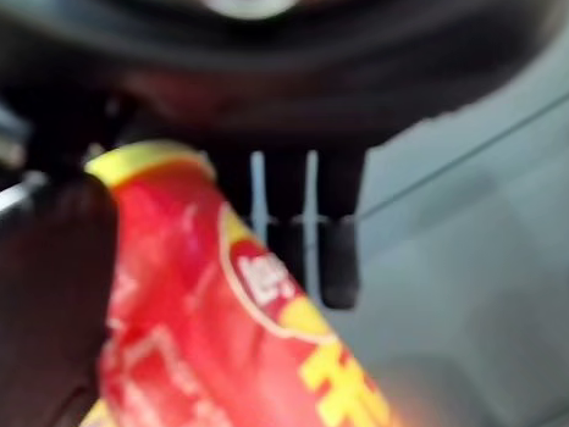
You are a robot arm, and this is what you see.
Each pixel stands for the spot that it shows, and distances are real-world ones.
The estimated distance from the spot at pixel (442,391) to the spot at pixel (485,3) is 0.321 metres.
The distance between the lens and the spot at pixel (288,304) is 0.082 metres.
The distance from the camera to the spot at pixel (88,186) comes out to 0.063 metres.
